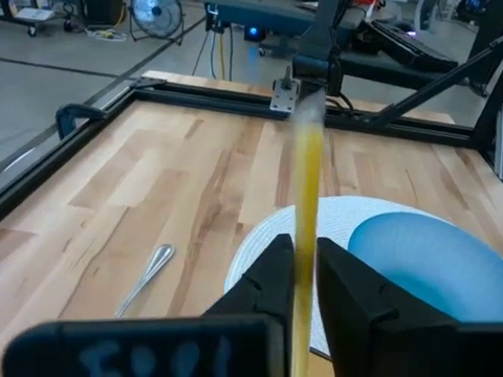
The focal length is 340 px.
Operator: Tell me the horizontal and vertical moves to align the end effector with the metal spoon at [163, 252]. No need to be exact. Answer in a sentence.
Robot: Jog 0.14m to the left and 0.14m down.
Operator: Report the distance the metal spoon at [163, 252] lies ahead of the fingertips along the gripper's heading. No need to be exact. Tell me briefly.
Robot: Estimated 0.24m.
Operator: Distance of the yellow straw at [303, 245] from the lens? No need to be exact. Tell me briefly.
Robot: Maybe 0.10m.
